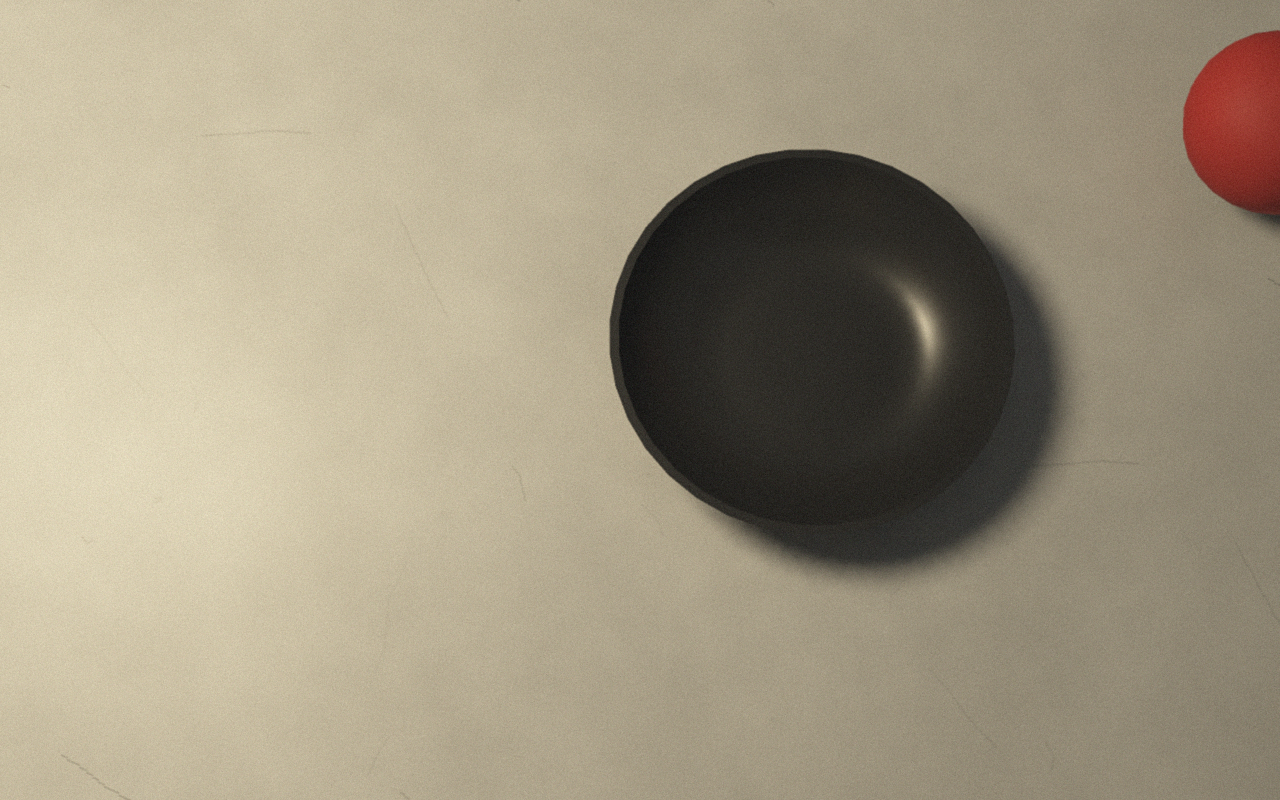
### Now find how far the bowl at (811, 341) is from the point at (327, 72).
19.2 cm

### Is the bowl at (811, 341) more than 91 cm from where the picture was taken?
no

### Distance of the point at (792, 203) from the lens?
69.8 cm

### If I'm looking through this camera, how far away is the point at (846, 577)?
67.6 cm

